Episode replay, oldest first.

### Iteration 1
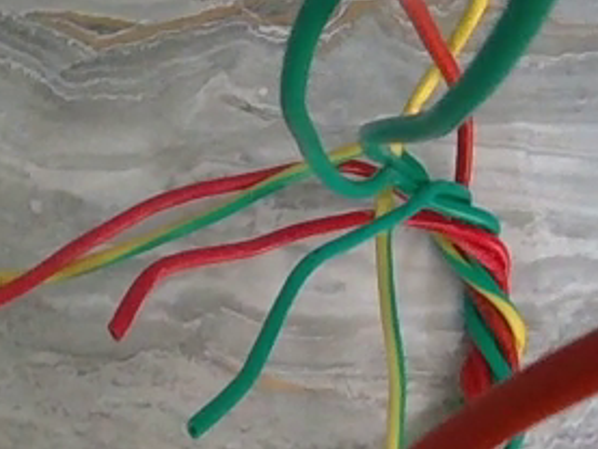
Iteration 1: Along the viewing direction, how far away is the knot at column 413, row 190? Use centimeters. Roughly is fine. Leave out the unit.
18

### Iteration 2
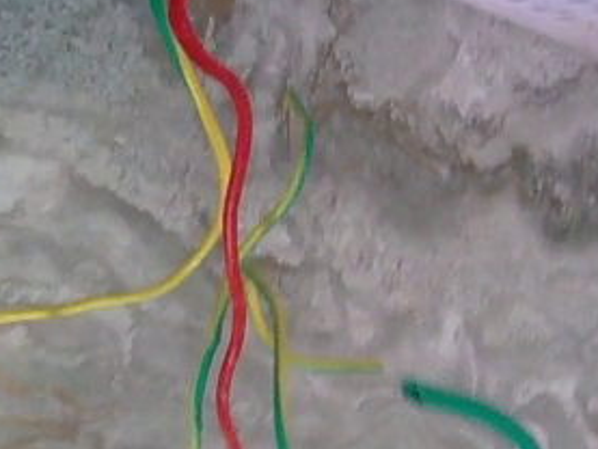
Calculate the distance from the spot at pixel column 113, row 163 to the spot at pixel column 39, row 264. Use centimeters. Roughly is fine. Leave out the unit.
3
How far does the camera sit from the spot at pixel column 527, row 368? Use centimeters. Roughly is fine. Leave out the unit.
34
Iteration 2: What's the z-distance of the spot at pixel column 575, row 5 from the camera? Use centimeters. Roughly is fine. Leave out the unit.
31

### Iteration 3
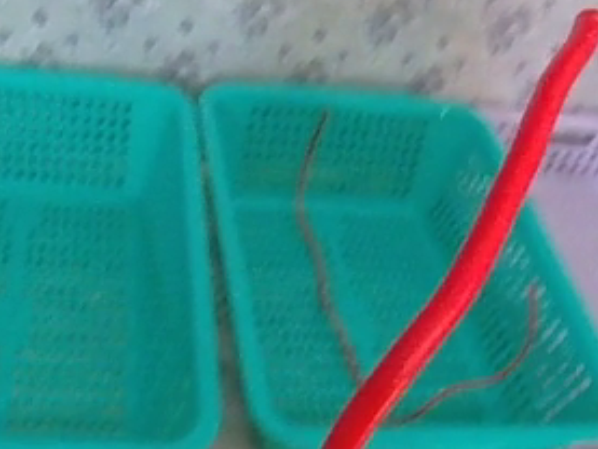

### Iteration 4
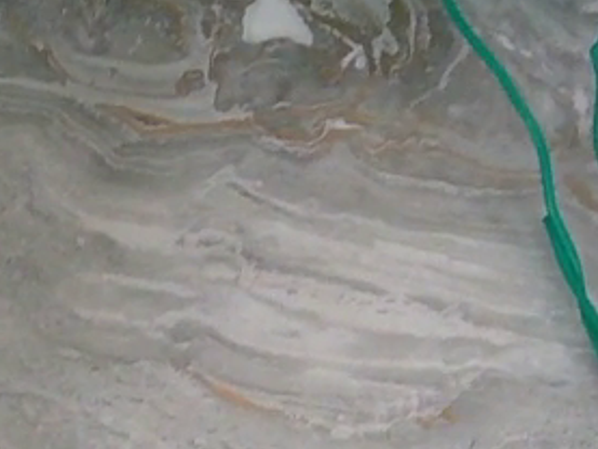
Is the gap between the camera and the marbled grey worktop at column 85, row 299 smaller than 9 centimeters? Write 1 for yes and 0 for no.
0
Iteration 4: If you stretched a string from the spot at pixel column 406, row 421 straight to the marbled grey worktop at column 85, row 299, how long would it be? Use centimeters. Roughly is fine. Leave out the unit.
10
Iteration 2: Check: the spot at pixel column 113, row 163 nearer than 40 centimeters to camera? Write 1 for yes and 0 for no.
1
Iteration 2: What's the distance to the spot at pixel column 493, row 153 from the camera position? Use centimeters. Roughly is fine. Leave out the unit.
33
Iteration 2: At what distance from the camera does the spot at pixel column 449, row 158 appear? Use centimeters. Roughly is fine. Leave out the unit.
32
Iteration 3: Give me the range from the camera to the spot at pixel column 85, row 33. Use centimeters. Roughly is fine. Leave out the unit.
68
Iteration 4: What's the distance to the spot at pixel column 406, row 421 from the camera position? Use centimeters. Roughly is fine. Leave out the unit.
24
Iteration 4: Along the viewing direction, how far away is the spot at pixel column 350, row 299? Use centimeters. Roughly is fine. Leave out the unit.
25
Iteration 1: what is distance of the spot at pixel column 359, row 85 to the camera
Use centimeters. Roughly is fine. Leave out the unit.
19
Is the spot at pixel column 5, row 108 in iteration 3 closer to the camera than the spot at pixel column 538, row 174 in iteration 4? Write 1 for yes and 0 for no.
0
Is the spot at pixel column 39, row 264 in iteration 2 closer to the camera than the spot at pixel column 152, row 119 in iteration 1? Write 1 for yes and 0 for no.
0
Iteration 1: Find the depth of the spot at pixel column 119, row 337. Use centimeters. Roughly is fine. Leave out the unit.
17
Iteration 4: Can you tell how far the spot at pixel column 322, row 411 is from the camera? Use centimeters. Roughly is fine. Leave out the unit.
24
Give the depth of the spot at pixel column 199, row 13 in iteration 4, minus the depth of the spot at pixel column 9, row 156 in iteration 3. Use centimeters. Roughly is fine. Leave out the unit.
-45
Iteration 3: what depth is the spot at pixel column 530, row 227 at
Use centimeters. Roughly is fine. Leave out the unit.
68
